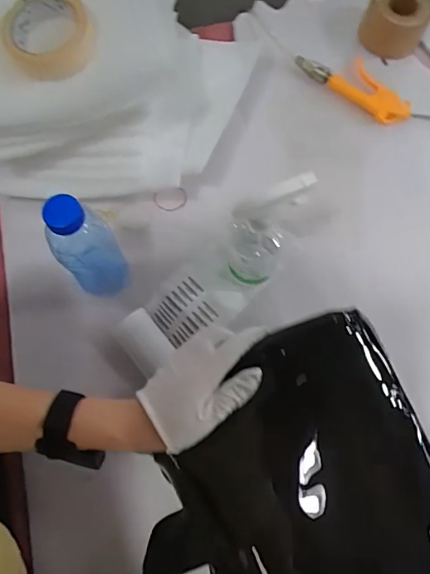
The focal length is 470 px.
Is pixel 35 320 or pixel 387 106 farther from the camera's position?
pixel 387 106

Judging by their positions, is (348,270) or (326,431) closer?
(326,431)

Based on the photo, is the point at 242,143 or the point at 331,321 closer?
the point at 331,321

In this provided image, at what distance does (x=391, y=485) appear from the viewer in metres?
0.57

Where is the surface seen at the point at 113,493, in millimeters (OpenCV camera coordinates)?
(-133, 272, 627)

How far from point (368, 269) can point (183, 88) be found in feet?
1.24

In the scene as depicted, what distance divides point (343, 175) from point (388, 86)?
23.1cm

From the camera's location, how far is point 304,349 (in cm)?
44.6

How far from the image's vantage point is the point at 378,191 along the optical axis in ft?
2.35

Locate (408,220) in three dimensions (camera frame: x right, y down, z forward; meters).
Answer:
(0.292, -0.101, 0.704)

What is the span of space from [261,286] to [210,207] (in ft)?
0.48

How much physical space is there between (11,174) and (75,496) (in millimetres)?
458

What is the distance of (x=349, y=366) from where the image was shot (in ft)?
1.79

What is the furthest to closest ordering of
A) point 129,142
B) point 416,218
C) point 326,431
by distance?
point 416,218 → point 129,142 → point 326,431

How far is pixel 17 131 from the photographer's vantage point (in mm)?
586

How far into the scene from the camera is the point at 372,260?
0.70 metres

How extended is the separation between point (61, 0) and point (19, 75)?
101 mm

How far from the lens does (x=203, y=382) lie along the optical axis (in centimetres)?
44.7

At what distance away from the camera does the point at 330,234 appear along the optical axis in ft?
2.33

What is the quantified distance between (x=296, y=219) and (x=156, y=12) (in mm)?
389

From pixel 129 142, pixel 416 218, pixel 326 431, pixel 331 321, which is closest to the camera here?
pixel 331 321

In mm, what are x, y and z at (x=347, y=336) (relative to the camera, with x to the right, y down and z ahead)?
(122, 45, 431)

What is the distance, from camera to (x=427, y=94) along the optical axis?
78.7 centimetres
